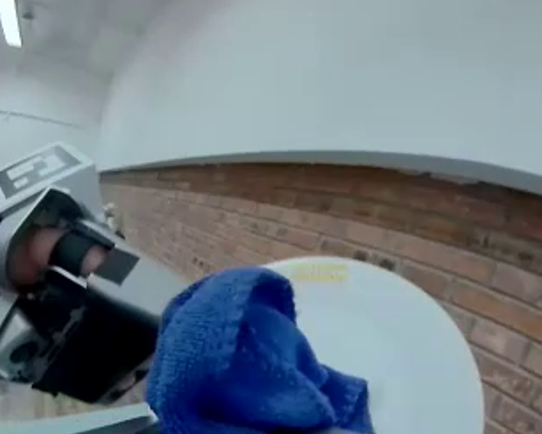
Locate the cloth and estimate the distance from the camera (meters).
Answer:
(240, 389), 0.069 meters

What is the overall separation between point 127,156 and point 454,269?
7.482 feet

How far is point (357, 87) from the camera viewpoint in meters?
0.628

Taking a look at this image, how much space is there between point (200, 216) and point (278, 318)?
49.31 inches

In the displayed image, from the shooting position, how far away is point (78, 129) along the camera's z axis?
3.763 metres

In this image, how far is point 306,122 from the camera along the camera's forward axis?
0.723 metres

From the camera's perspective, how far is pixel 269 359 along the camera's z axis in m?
0.075

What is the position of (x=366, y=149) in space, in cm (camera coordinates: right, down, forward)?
(20.2, -14.8, 58.2)

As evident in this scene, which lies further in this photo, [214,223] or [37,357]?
[214,223]

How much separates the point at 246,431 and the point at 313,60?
2.819 ft

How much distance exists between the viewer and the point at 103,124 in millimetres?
3631

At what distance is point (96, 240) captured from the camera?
12.8 centimetres

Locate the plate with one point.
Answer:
(398, 355)

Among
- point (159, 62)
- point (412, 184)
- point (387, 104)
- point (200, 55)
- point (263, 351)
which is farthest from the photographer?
point (159, 62)

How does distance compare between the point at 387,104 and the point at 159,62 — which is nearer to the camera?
the point at 387,104

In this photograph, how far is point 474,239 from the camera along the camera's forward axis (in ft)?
1.664

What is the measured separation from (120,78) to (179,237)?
306.4cm

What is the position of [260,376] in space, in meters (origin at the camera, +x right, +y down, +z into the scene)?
(-0.002, 0.049, 0.073)

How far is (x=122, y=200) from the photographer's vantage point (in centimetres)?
249.1
